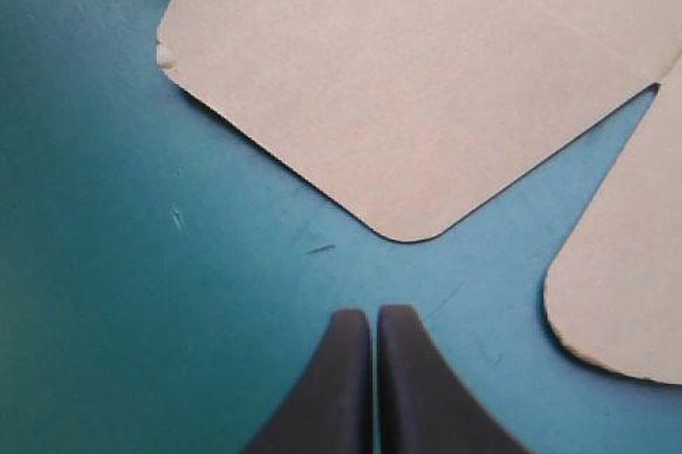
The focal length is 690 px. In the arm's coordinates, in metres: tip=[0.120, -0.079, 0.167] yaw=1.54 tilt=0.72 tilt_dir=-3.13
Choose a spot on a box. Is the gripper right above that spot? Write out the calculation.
Box: at (404, 86)
Spot straight below the gripper: (386, 391)
Offset right in the picture ≈ 0.011 m
Offset up in the picture ≈ 0.105 m
Picture right, in the arm's axes = (cos(yaw), sin(yaw)) = (cos(1.54), sin(1.54)) = (0.031, 1.000)
Picture up, in the arm's axes = (-sin(yaw), cos(yaw)) = (-1.000, 0.031)
Move = offset right * picture right + offset up * picture up = 0.011 * (0.031, 1.000) + 0.105 * (-1.000, 0.031) = (-0.105, 0.014) m
Goal = tip + move = (0.120, -0.079) + (-0.105, 0.014) = (0.015, -0.065) m
Distance to move = sqrt((-0.105)^2 + 0.014^2) = 0.106 m
Lined up (within 0.02 m)? 0.106 >= 0.02, so no
